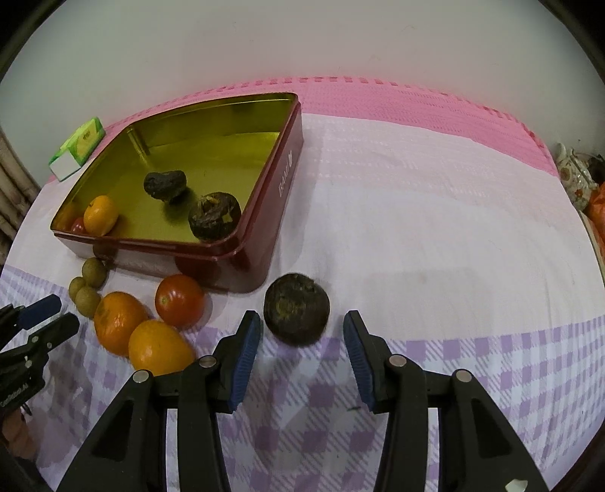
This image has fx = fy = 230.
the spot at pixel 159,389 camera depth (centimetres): 6.2
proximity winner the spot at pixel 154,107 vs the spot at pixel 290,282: spot at pixel 290,282
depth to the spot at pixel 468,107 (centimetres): 26.5
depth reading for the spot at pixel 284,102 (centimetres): 18.7
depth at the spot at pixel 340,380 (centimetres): 11.0
